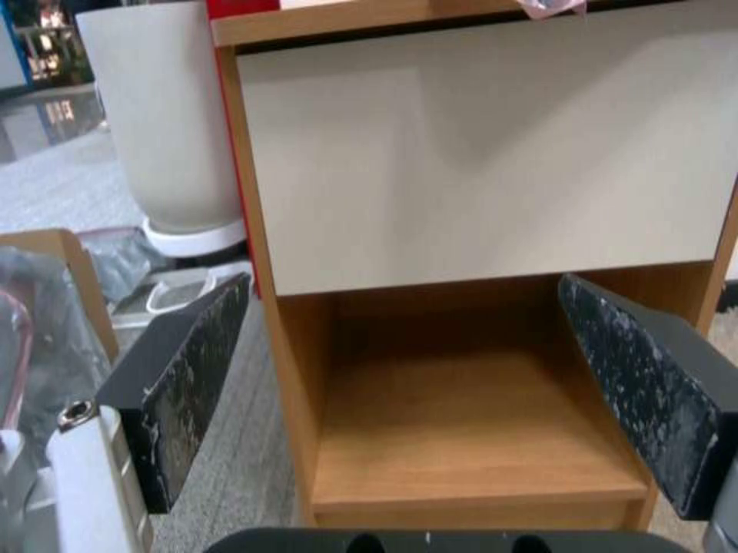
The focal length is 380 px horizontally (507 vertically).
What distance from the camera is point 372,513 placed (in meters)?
0.417

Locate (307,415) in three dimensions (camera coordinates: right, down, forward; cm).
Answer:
(-6.8, 11.6, 41.6)

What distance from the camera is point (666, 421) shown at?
8.0 cm

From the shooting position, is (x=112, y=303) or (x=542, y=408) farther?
(x=112, y=303)

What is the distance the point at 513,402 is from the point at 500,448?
2.67 inches

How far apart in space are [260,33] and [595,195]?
25.0 cm

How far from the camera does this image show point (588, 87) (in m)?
0.249

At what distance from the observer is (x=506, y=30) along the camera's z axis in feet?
0.769

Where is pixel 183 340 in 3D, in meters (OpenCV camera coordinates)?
(-0.044, 0.011, 0.088)

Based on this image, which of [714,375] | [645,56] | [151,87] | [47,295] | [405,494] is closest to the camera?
[714,375]

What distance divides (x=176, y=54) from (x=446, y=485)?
32.21 inches

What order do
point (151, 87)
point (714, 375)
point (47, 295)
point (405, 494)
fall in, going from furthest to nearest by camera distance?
1. point (151, 87)
2. point (47, 295)
3. point (405, 494)
4. point (714, 375)

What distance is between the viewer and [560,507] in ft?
1.395

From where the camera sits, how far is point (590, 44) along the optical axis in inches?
9.36

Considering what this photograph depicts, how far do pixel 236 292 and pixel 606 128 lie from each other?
0.263 metres

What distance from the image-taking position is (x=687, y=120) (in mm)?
255

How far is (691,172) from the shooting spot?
0.270m

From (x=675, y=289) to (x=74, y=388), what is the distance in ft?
2.607

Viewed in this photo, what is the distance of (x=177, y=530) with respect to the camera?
19.19 inches

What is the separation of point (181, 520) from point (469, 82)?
0.529 metres

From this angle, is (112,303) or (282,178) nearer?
(282,178)

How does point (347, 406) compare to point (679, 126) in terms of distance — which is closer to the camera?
point (679, 126)

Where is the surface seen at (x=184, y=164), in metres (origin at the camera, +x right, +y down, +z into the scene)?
(-0.435, -0.198, 0.886)
